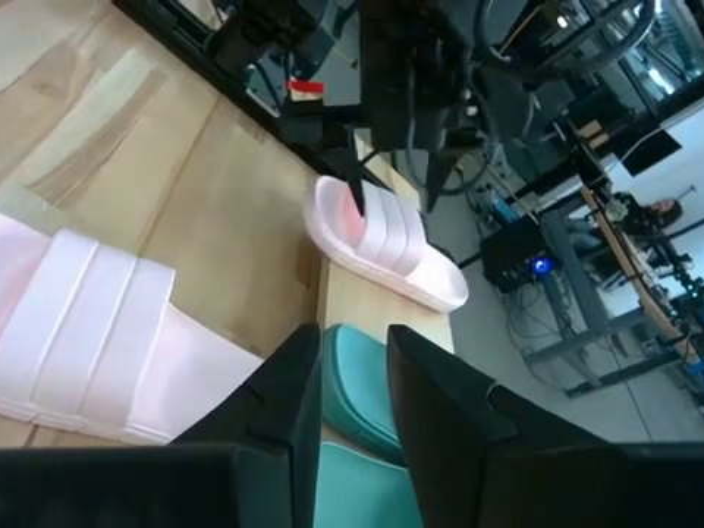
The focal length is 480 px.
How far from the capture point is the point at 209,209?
1.408 feet

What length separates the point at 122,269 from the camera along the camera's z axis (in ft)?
0.859

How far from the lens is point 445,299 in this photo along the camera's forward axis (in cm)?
53.6

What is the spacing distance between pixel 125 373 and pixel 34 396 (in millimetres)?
42

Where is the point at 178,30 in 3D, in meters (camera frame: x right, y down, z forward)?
(-0.192, -0.259, 0.513)

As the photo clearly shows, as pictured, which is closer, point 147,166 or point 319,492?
point 319,492

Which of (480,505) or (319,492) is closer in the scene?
(480,505)

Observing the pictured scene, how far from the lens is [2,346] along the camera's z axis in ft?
0.697

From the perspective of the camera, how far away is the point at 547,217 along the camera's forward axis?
3.573 metres

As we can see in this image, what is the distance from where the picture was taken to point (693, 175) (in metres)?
4.241

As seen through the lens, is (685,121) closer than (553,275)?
No

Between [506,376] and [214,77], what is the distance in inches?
107.87

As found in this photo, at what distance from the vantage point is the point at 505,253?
3555mm

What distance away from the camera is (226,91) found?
1.797 feet

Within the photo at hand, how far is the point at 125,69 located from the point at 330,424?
1.234 ft

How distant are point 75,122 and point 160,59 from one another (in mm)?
166

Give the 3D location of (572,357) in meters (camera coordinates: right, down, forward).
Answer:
(1.527, 0.646, 3.412)
